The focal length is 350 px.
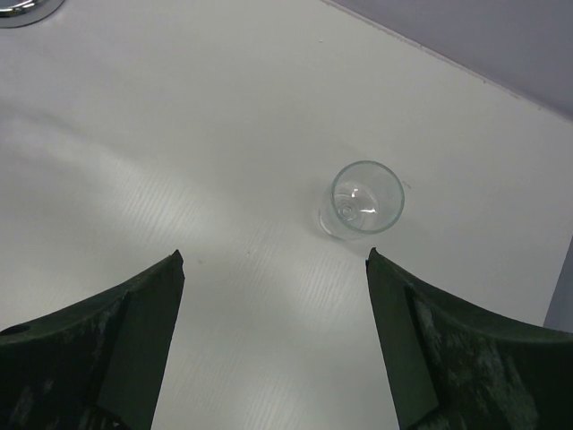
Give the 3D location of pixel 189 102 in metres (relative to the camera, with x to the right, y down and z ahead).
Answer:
(-0.125, -0.143, 0.438)

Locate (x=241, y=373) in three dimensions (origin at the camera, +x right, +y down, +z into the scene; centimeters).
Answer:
(-5.3, 17.4, 39.0)

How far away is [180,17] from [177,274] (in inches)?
17.09

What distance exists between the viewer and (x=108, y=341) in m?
0.09

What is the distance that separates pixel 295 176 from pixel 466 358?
0.37 m

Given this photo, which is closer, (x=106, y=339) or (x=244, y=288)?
(x=106, y=339)

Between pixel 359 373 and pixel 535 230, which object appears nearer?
pixel 359 373

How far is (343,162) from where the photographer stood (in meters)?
0.44

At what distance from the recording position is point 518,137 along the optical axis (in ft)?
1.51

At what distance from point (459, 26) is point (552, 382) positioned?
0.49m

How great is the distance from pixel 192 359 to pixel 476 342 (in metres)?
0.38

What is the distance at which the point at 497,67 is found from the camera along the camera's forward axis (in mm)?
454

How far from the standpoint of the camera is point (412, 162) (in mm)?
444

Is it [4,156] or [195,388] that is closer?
[195,388]

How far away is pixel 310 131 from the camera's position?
442 mm

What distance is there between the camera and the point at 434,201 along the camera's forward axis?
1.436 feet

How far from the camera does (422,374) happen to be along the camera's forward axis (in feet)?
0.29

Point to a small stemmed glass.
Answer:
(363,199)
